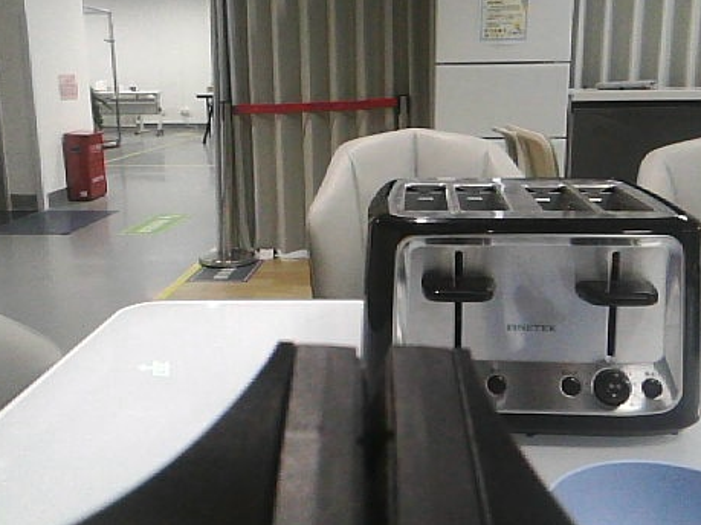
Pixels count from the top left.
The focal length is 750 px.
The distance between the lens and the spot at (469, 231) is 56.2 cm.
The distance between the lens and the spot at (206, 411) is 65.4 cm.
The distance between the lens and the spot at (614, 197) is 68.1 cm.
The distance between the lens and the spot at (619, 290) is 55.3 cm.
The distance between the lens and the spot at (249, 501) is 7.7 cm.
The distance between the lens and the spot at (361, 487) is 8.2 cm.
